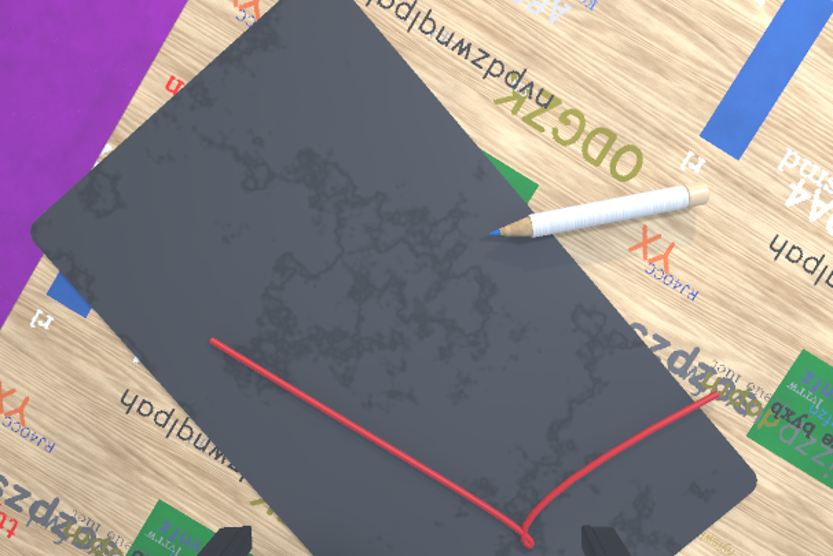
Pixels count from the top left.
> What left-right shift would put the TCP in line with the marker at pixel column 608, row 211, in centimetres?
It comes to 10.0 cm right.
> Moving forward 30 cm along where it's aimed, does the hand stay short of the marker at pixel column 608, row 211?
nope
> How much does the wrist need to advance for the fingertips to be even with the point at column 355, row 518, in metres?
0.164 m forward.
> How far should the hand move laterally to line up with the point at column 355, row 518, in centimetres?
4.9 cm left, approximately.
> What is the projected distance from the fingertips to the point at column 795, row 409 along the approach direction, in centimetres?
Around 17.2 cm to go.
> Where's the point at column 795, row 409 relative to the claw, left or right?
right
